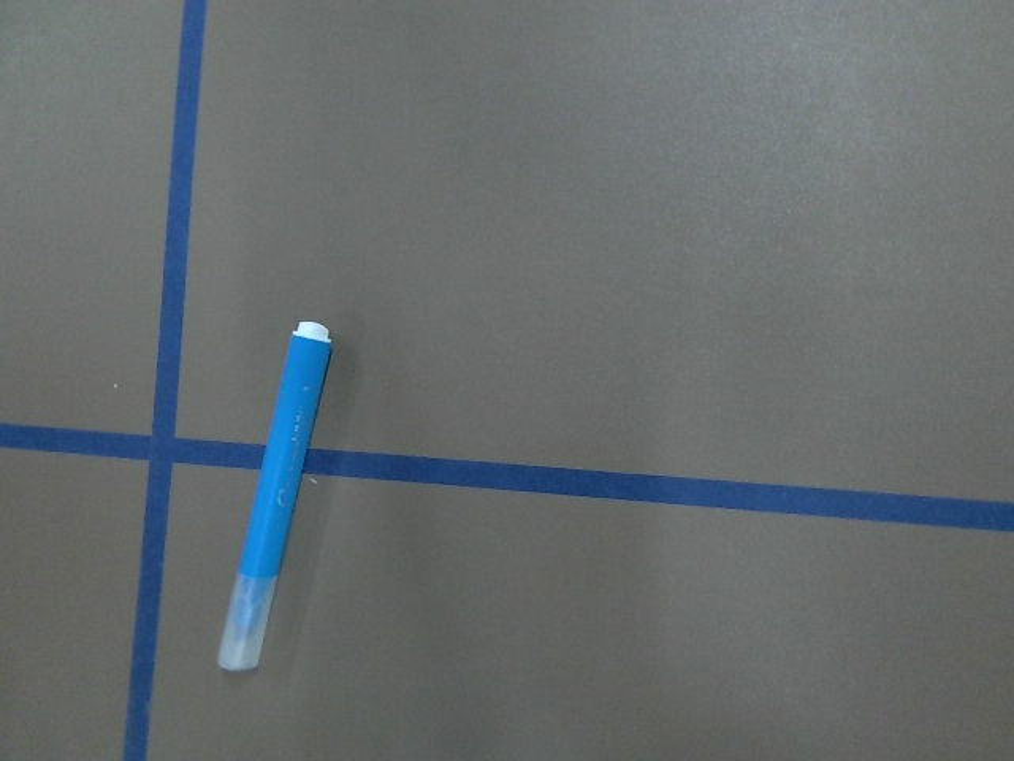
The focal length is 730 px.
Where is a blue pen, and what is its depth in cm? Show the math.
Pixel: (308, 357)
Endpoints: (235, 670), (315, 324)
Size in pixels = √((315 − 235)² + (670 − 324)²) = 355 px
Real size ≈ 13.4 cm
Distance = focal length × real size / size in pixels = 730 × 13.4 / 355 = 27.6 cm
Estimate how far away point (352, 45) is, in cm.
29.4
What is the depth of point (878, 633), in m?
0.256
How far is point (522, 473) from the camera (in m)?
0.276
